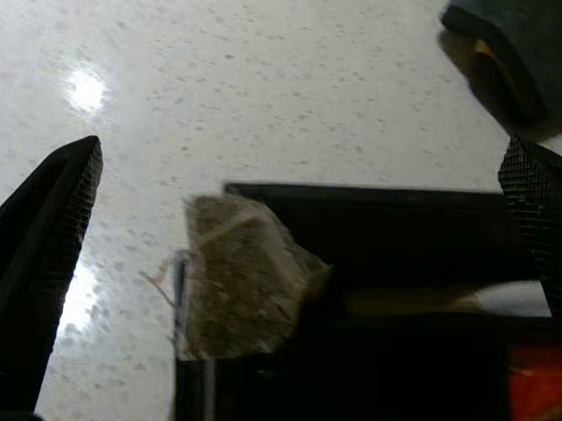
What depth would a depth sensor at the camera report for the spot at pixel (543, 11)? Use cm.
28.8 centimeters
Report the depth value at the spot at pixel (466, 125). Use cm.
29.8 centimeters
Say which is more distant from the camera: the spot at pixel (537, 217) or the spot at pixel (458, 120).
the spot at pixel (458, 120)
